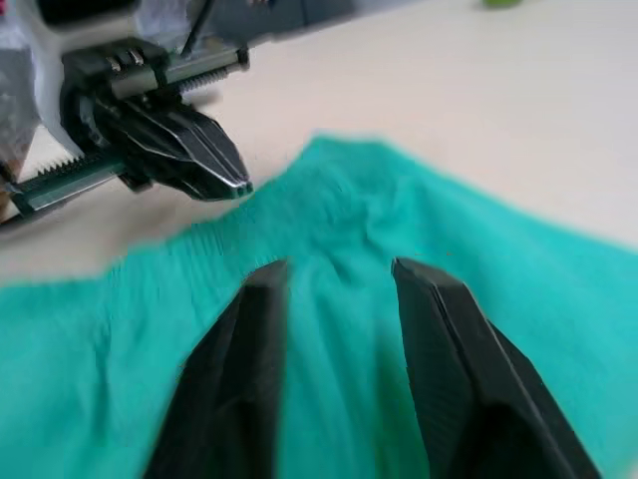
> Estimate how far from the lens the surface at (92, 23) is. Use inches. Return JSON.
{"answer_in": 6.1}
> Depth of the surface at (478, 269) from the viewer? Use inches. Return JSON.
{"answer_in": 5.5}
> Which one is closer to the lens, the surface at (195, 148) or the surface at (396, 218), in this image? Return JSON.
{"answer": "surface at (195, 148)"}
